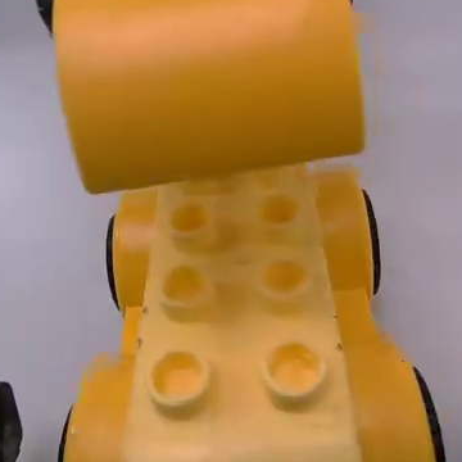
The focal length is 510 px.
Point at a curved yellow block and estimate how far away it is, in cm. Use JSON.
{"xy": [207, 64], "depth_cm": 5.4}
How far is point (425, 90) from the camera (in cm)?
19.7
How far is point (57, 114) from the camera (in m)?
0.207
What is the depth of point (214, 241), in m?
0.079
